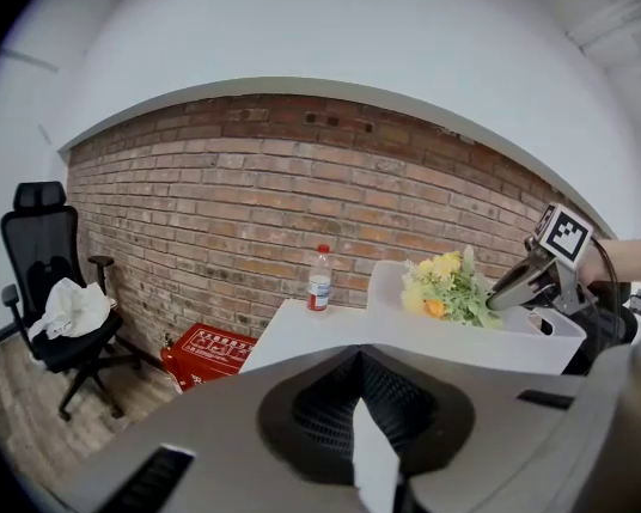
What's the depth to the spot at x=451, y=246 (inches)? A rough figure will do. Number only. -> 21
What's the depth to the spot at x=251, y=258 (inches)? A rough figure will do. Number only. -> 25
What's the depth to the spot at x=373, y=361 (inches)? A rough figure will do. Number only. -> 3
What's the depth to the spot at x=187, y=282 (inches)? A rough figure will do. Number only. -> 27
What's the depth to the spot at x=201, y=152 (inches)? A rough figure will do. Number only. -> 23
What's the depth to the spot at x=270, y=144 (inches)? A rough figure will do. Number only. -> 21
